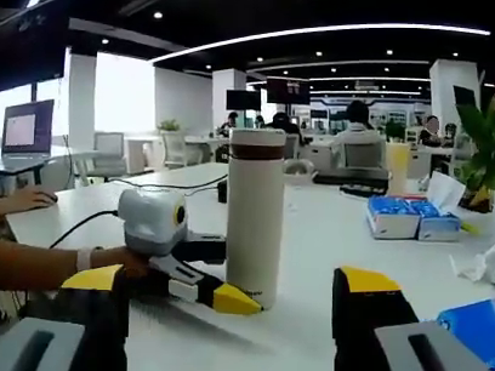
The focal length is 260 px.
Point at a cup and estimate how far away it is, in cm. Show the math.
Pixel: (255, 218)
Endpoints: (227, 218), (283, 219)
Span in pixels = sqrt((283 - 227)**2 + (219 - 218)**2) = 56 px
Real span ~ 6.1 cm
Distance from the camera = focal length * real span / span in pixels = 260 * 6.1 / 56 = 28.3 cm
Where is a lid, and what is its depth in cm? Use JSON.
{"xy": [255, 142], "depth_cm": 24.9}
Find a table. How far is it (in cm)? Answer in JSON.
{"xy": [311, 359], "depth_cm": 19.0}
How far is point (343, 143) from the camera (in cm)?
217.3
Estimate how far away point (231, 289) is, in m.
0.237
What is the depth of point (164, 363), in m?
0.191
